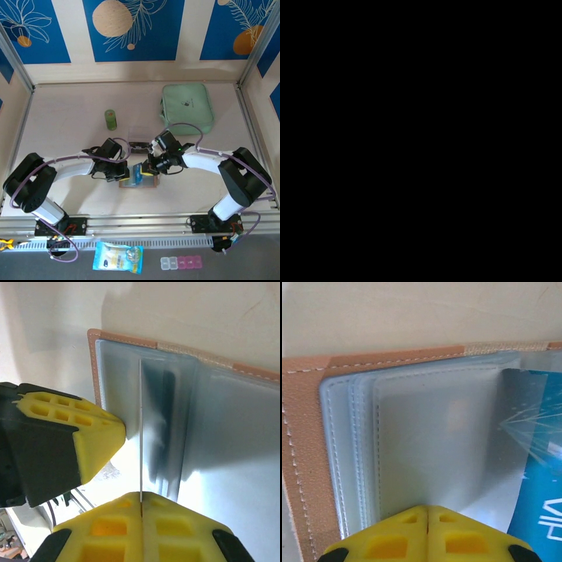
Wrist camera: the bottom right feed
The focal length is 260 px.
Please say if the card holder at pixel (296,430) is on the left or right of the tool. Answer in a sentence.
Aligning the TCP with the card holder at pixel (296,430) requires a shift to the left.

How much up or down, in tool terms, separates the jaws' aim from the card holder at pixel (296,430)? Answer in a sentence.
According to the wrist camera, the card holder at pixel (296,430) sits relative to the claw's center line at 4.3 cm up.

